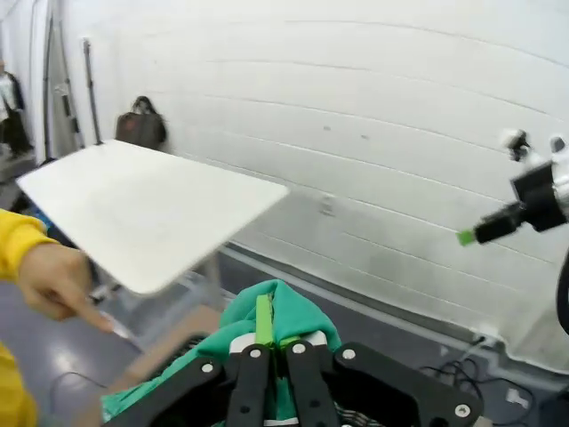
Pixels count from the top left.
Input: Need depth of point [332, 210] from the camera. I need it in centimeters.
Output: In this image, the depth of point [332, 210] is roughly 156.6 cm.
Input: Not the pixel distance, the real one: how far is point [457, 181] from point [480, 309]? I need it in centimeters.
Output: The actual distance between point [457, 181] and point [480, 309] is close to 67.6 cm.
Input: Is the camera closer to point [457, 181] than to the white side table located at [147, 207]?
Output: nope
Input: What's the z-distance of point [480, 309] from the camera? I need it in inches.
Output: The camera sees point [480, 309] at a depth of 52.2 in.
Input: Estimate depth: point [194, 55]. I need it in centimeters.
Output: The range from the camera to point [194, 55] is 157.1 cm.
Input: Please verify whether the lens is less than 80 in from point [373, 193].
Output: yep
